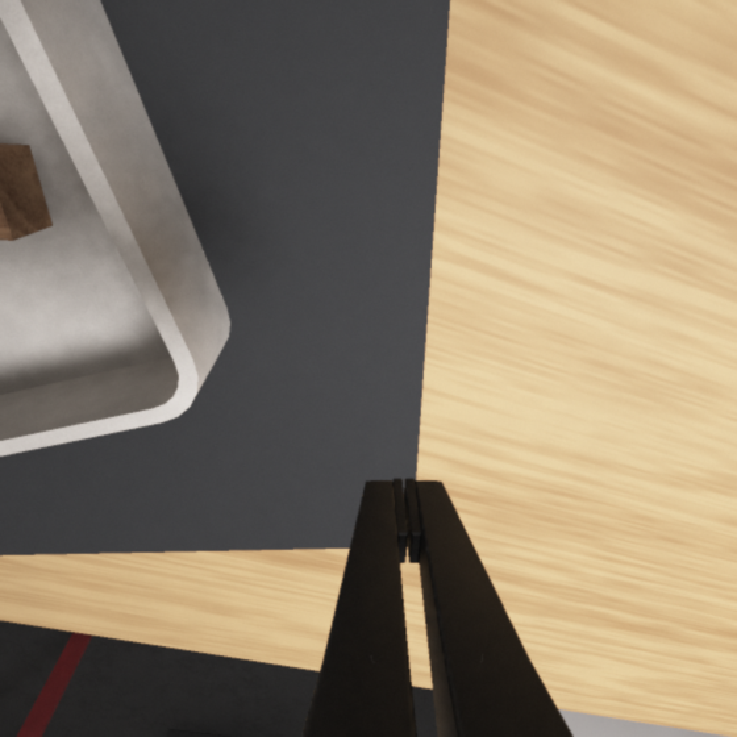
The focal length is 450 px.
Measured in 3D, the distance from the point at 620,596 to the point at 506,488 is 161 mm.
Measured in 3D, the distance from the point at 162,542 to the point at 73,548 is 62 mm.
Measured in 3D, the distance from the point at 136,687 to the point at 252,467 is 2308 mm.
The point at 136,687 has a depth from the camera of 1941 mm.
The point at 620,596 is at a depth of 357 mm.
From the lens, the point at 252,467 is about 282 mm away.
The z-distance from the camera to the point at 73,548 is 313 mm.
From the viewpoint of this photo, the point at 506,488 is 297 mm away.
